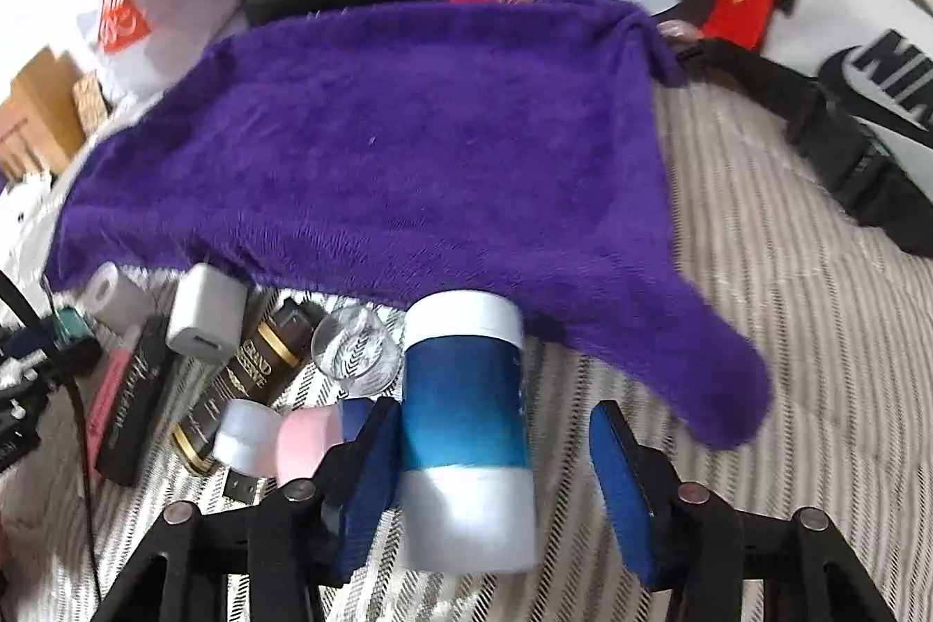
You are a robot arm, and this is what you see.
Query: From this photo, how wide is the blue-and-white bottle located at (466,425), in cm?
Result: 3.1 cm.
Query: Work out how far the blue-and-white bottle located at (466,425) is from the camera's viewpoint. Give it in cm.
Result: 9.9 cm.
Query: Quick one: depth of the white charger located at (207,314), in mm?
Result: 132 mm.
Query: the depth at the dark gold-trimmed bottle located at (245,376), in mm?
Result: 134 mm.
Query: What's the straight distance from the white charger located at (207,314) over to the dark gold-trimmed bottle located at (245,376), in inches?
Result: 1.1 in.
